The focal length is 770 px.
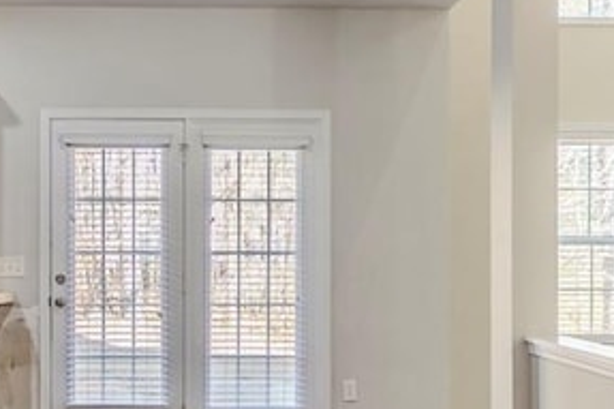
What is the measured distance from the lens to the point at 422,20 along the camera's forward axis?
487 cm

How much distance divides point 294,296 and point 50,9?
2.27 meters

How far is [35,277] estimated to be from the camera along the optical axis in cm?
446

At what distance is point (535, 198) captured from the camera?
134 inches

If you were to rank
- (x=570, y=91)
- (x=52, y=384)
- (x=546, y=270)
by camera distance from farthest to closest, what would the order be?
(x=570, y=91), (x=52, y=384), (x=546, y=270)

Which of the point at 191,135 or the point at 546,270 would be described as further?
the point at 191,135

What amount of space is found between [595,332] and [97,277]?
11.3 ft

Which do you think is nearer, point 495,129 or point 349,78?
point 495,129

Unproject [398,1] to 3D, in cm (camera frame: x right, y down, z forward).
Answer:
(52, -118, 470)

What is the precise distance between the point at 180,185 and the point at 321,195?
85cm

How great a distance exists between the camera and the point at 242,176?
465 cm

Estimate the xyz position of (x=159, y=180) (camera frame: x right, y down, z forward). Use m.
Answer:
(-0.89, -0.14, 4.57)

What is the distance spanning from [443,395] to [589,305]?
1429 mm

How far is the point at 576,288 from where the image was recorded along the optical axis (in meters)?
5.52

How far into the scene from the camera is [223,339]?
179 inches

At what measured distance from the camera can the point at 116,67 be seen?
4.62 meters

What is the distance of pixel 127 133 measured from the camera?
457cm

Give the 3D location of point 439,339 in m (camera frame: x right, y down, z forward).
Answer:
(0.80, 0.84, 4.77)

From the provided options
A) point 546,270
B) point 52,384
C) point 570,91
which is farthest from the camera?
point 570,91

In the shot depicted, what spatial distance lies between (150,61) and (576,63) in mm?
2897

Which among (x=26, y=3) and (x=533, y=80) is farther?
(x=26, y=3)

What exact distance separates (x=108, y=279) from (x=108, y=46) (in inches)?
55.5

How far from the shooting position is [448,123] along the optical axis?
488 centimetres
